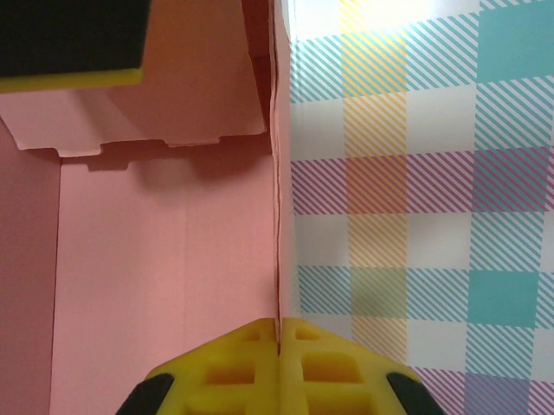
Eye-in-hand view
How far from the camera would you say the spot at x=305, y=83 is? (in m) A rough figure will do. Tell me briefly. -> Roughly 0.51 m.
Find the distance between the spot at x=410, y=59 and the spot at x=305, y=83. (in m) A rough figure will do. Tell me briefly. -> I'd say 0.15 m.
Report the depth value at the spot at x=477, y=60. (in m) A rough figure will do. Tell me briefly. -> It's about 0.44 m away.
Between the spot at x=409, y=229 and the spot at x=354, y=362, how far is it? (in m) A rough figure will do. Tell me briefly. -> My estimate is 0.48 m.
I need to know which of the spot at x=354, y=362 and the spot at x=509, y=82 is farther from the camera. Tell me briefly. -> That would be the spot at x=509, y=82.
